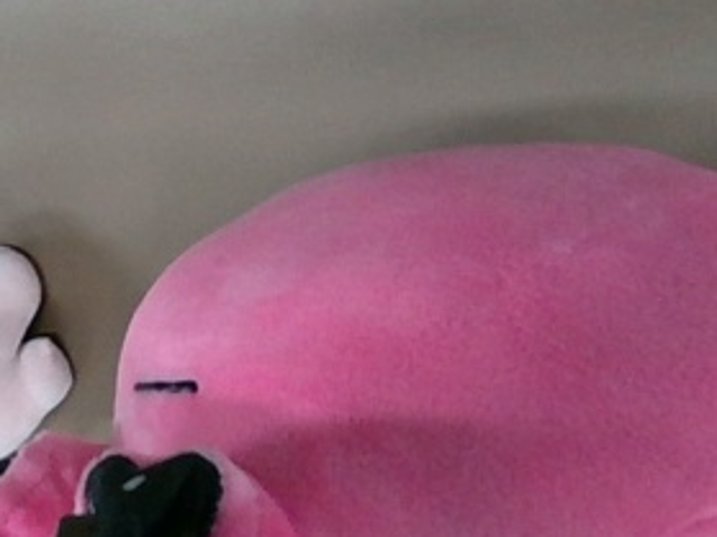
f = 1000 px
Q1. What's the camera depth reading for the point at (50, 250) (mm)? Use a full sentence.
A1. In camera coordinates, the point at (50, 250) has a depth of 534 millimetres.

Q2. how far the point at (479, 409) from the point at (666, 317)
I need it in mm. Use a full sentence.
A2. The estimated distance from the point at (666, 317) to the point at (479, 409) is 48 millimetres.

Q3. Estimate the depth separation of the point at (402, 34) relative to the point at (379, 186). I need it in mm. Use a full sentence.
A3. The distance from the camera to the point at (402, 34) minus the distance to the point at (379, 186) comes out to 160 millimetres.

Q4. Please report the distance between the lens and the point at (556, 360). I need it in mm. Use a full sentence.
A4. From the viewpoint of this photo, the point at (556, 360) is 208 millimetres away.

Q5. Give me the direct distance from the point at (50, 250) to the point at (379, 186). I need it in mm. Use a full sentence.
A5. The 3D distance between the point at (50, 250) and the point at (379, 186) comes to 336 millimetres.

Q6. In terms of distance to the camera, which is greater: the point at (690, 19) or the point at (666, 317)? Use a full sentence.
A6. For the point at (690, 19) versus the point at (666, 317), the deeper object is the point at (690, 19).

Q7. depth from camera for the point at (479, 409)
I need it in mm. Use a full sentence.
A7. The point at (479, 409) appears at a camera distance of 198 millimetres.

